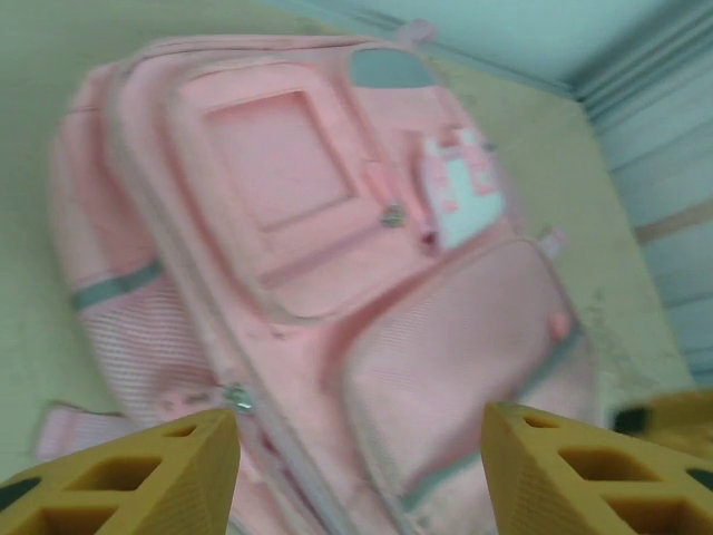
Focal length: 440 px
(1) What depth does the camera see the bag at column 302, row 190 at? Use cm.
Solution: 25.7
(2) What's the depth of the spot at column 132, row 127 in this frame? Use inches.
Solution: 8.5
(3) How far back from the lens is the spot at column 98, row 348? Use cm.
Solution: 20.4
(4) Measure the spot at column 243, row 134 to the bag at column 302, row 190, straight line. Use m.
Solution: 0.046
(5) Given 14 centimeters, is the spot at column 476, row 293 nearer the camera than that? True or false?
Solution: false
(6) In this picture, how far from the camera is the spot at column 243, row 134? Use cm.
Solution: 25.0
